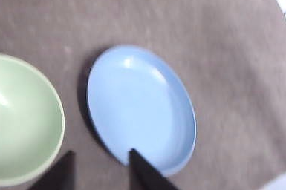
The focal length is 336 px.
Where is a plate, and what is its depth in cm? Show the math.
Location: (140, 108)
Endpoints: (109, 48), (172, 174)
Span in the image = √((172 - 109)² + (174 - 48)²) = 141 px
Actual span ≈ 20.1 cm
Depth = focal length × actual span / span in the image = 336 × 20.1 / 141 = 47.9 cm
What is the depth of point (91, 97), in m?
0.454
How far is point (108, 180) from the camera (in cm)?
43.6
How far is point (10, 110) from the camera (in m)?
0.391
